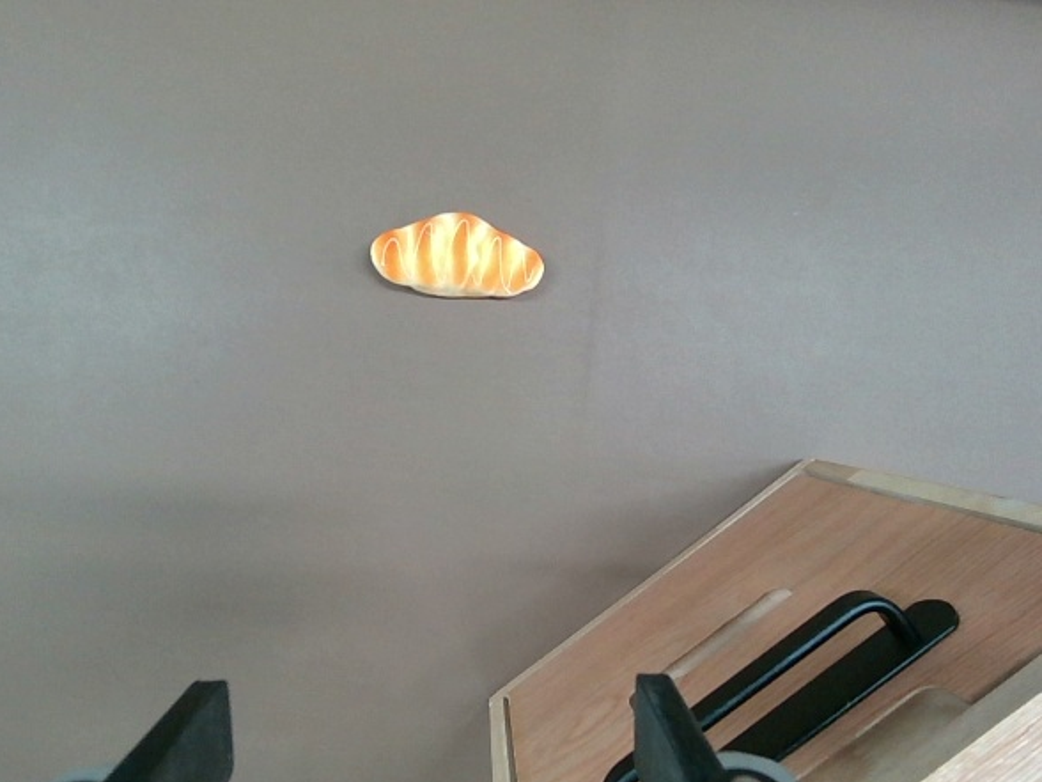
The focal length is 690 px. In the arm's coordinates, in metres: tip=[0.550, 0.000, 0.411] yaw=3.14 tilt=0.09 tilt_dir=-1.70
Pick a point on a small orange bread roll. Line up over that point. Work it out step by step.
Small orange bread roll: at (459, 258)
Spot straight below the gripper: (457, 463)
Gap right in the picture ≈ 0.006 m
Gap up in the picture ≈ 0.157 m
Picture right, in the arm's axes = (cos(yaw), sin(yaw)) = (cos(3.14), sin(3.14)) = (-1.000, 0.002)
Picture up, in the arm's axes = (-sin(yaw), cos(yaw)) = (-0.002, -1.000)
Move = gap right × picture right + gap up × picture up = 0.006 × (-1.000, 0.002) + 0.157 × (-0.002, -1.000) = (-0.006, -0.157) m
Target = tip + move = (0.550, 0.000) + (-0.006, -0.157) = (0.544, -0.157) m
Distance to move = √((-0.006)² + (-0.157)²) = 0.157 m
Lined up to begin with (within 0.02 m)? 0.157 ≥ 0.02, so no
